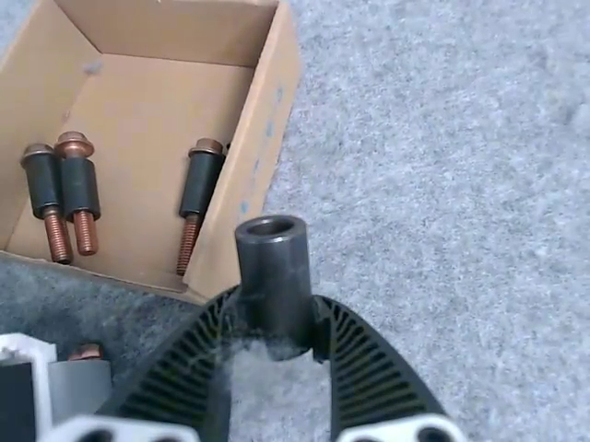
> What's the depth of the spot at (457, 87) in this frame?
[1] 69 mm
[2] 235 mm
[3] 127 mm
2
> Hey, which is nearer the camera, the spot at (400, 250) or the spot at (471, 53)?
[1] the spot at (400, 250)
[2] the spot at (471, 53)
1
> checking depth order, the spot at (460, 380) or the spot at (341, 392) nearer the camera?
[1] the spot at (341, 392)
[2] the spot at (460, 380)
1
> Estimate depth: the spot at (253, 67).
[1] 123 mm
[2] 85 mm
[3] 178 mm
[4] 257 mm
4
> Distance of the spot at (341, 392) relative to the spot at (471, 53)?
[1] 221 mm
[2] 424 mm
1
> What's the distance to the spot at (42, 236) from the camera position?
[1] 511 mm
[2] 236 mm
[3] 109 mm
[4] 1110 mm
2
